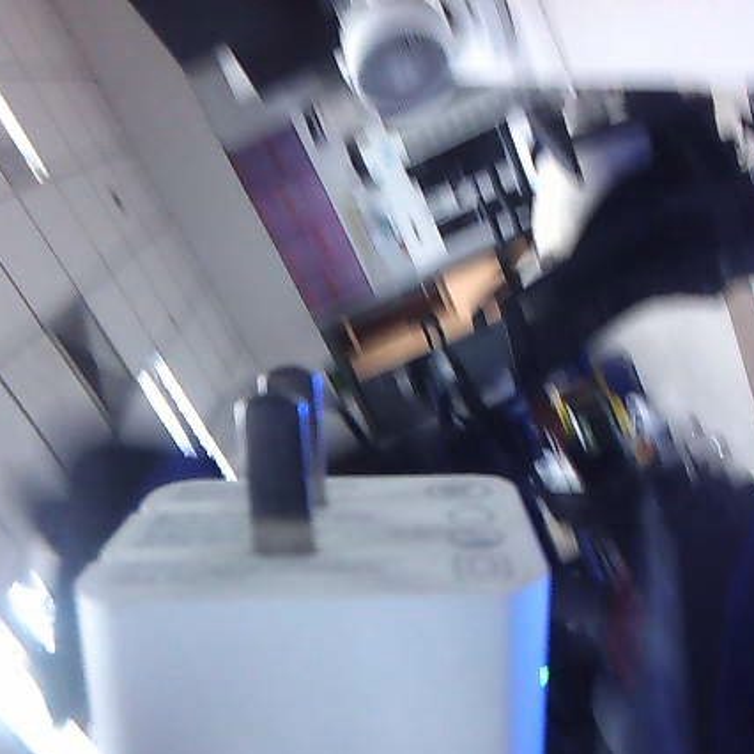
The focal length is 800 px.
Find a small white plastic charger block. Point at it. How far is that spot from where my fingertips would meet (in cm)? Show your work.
Where the fingertips would meet: at (343, 735), depth ≈ 9.6 cm
Small white plastic charger block: at (340, 698), depth ≈ 8.0 cm
Ahead = object depth − fingertip depth = 8.0 − 9.6 = -1.6 cm
Right of the fingertips ≈ 0.1 cm
Down from the fingertips ≈ -1.0 cm
Straight-line distance = √(ahead² + right² + down²) = √((-1.6)² + 0.1² + (-1.0)²) = 1.9 cm
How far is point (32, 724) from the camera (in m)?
2.653
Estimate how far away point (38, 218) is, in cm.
379.2
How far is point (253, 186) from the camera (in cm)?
528.9
